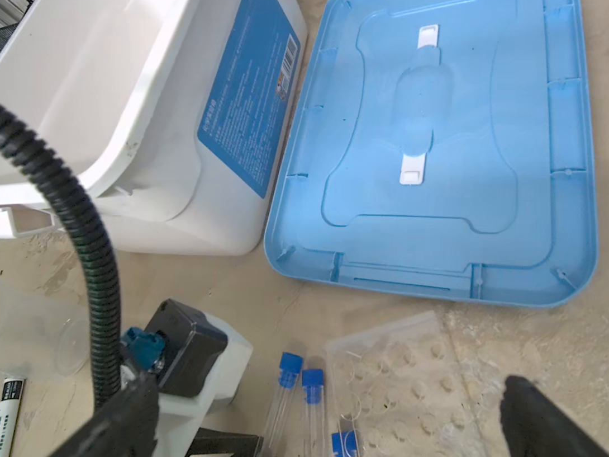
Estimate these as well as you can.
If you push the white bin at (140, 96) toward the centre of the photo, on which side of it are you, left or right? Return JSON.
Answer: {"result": "left"}
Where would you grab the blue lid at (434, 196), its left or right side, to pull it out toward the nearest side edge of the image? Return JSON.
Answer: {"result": "right"}
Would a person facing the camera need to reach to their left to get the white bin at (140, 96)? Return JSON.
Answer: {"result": "no"}
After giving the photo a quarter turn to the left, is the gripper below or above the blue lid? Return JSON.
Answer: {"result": "below"}
